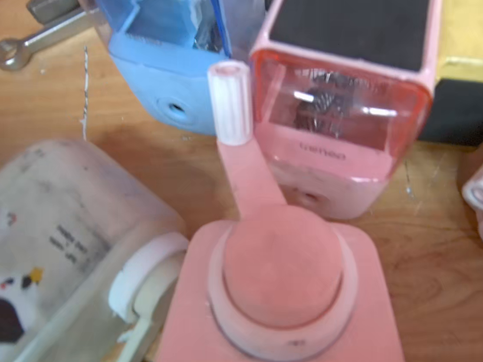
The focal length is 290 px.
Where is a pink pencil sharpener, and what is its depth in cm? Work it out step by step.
Location: (347, 41)
Edge pixels: (254, 78), (432, 92)
Size in the image = sqrt((432 - 254)**2 + (92 - 78)**2) = 179 px
True size ~ 5.2 cm
Depth = focal length * true size / size in the image = 290 * 5.2 / 179 = 8.4 cm
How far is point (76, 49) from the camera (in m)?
0.195
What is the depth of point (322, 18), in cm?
8.8
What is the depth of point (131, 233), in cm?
10.5
